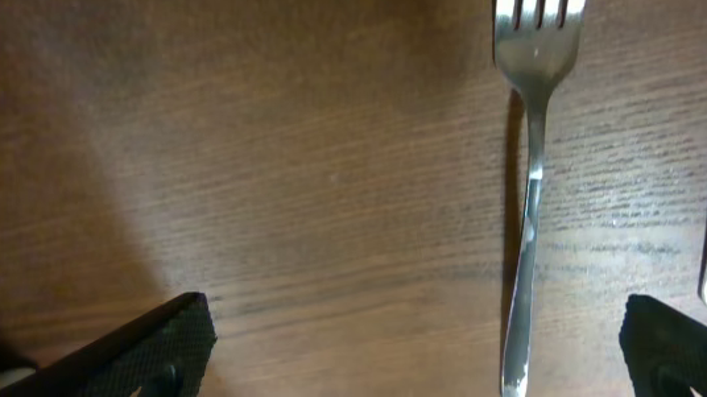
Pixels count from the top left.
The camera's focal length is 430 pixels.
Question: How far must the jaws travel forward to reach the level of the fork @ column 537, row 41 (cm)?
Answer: Around 5.7 cm.

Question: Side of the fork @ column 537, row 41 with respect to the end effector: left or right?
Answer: Right.

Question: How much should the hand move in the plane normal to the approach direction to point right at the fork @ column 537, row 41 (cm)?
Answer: Right by 3.7 cm / up by 5.0 cm.

